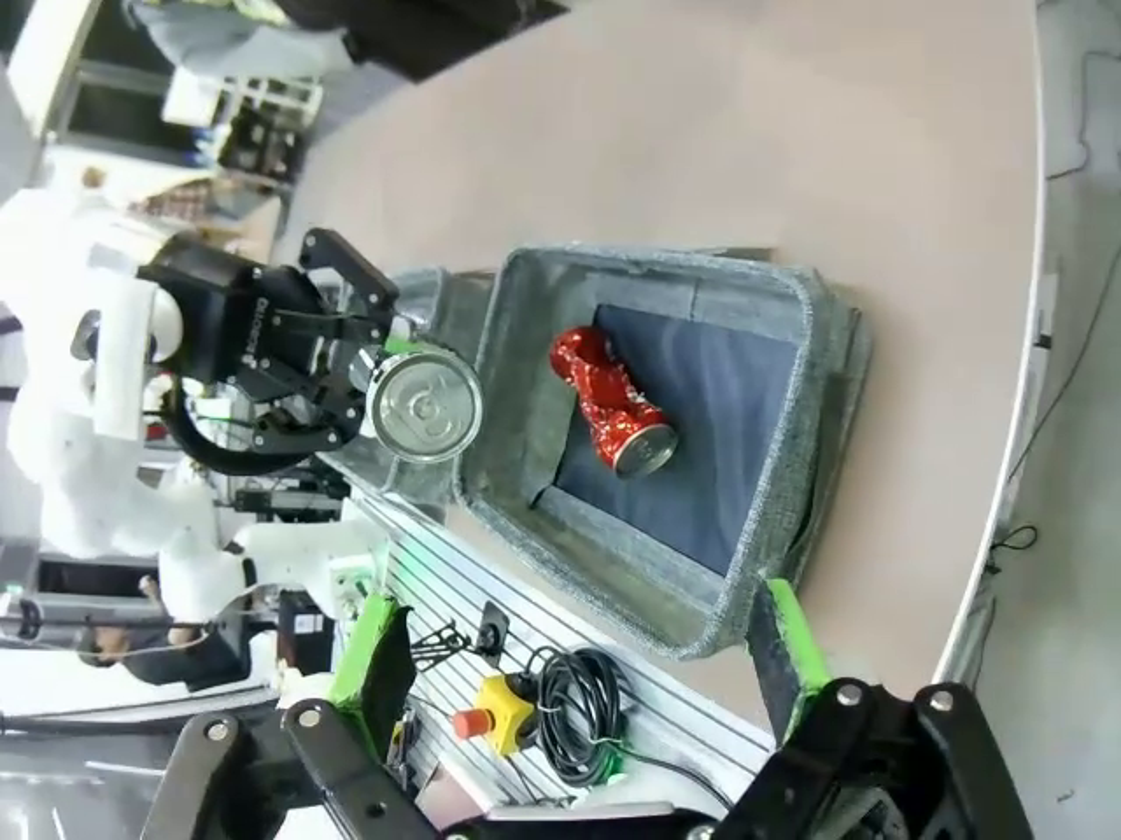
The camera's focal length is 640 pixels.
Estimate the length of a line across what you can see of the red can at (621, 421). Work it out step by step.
Actual span: about 12.5 cm
Edge pixels: (563, 333), (654, 470)
Span in the image = sqrt((654 - 563)^2 + (470 - 333)^2) = 164 px
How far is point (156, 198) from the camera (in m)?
4.16
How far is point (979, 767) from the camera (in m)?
0.07
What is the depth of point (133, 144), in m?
4.27
